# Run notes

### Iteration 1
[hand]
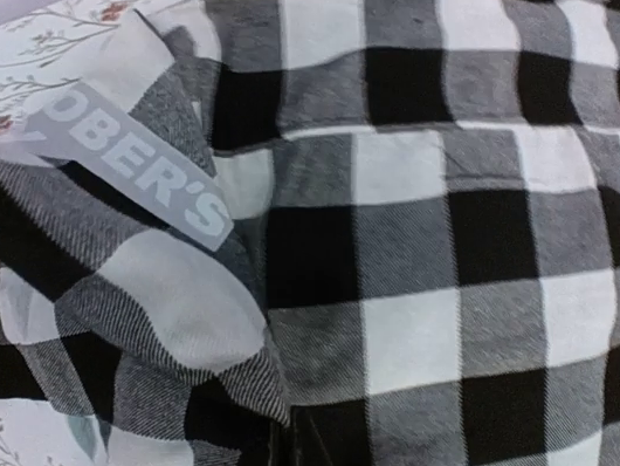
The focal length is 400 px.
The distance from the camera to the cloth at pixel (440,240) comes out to 6.2 in.
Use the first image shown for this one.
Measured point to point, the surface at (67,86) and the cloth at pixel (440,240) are 8.1 in apart.

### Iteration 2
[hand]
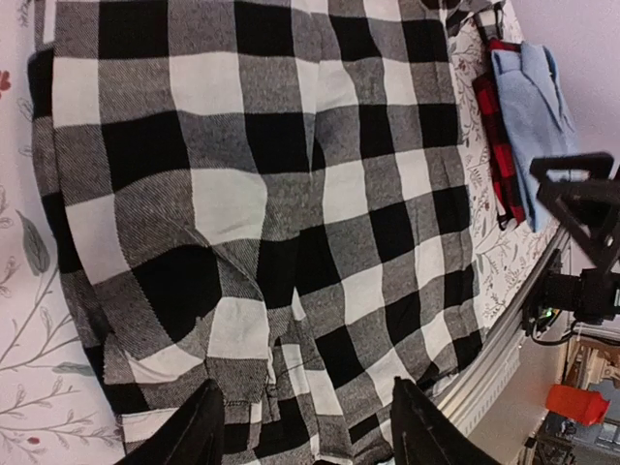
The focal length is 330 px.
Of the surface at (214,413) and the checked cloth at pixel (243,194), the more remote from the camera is the checked cloth at pixel (243,194).

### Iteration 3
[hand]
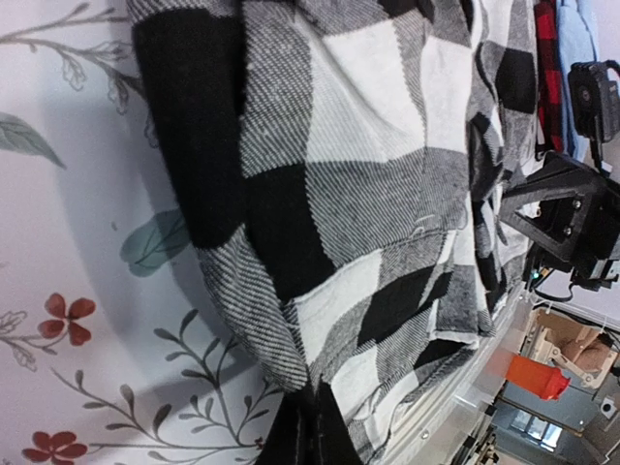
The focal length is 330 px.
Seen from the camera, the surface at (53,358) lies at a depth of 2.4 in.
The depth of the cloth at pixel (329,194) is 3.1 in.

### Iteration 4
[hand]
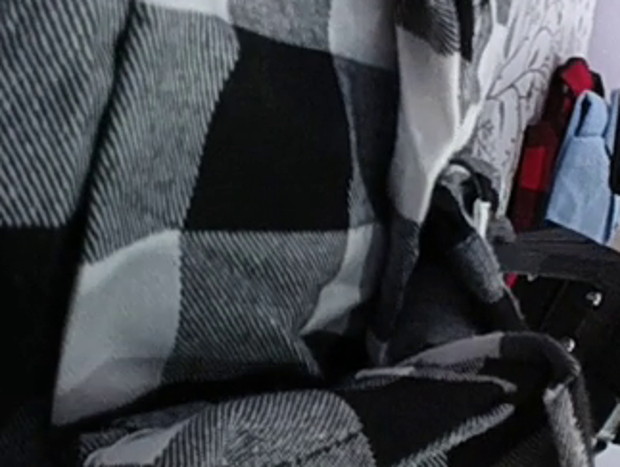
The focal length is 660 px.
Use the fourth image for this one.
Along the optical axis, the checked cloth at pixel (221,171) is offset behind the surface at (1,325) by 0.9 in.

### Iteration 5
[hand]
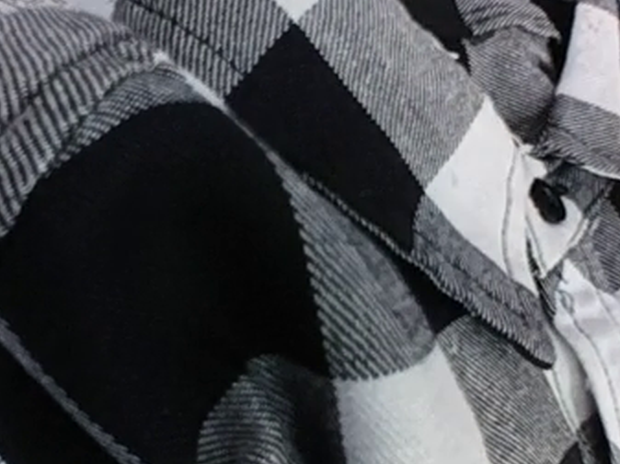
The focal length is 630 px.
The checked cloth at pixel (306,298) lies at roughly 2.9 in from the camera.
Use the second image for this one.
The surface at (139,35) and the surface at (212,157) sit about 3.2 in from each other.

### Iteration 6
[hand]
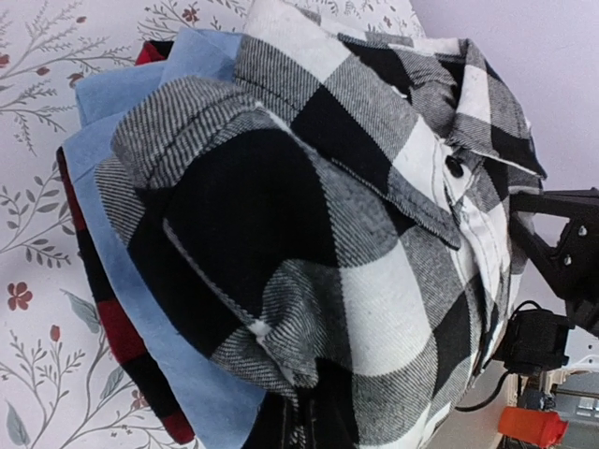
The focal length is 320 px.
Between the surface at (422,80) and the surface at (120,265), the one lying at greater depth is the surface at (422,80).
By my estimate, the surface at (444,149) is 5.3 in from the camera.
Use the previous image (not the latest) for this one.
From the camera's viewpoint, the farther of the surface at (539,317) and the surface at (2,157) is the surface at (539,317).
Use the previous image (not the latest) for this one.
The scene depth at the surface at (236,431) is 2.7 in.
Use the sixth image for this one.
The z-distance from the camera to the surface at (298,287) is 3.0 in.
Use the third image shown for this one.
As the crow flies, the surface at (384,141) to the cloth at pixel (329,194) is 0.8 in.
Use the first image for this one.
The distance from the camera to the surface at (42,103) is 7.0 in.
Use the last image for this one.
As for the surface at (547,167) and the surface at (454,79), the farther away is the surface at (547,167).
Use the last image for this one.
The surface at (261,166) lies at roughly 2.7 in from the camera.
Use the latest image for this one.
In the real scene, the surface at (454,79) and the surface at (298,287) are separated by 6.3 in, point to point.
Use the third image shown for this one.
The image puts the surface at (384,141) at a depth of 3.2 in.
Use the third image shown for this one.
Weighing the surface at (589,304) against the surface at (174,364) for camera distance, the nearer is the surface at (174,364).
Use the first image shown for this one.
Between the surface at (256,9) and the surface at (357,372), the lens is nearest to the surface at (357,372).
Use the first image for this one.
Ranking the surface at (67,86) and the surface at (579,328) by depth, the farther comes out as the surface at (67,86).
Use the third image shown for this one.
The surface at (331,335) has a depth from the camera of 3.7 in.
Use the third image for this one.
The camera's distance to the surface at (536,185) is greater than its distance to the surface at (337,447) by 4.9 in.
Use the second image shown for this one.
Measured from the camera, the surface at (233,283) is 6.3 in away.
